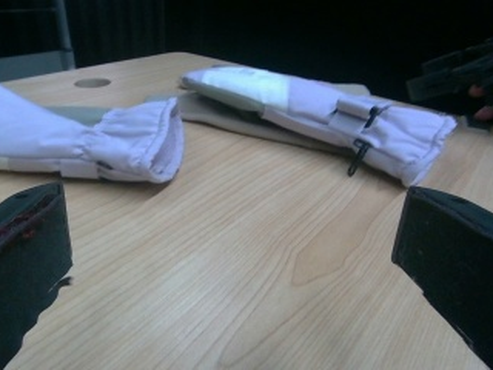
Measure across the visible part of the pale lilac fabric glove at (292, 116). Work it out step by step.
Physical size ≈ 23.3 cm
Endpoints: (181, 86), (437, 155)
Size in the image = √((437 - 181)² + (155 - 86)²) = 265 px
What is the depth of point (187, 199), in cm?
23.3
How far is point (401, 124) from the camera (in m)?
0.259
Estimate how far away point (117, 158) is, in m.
0.220
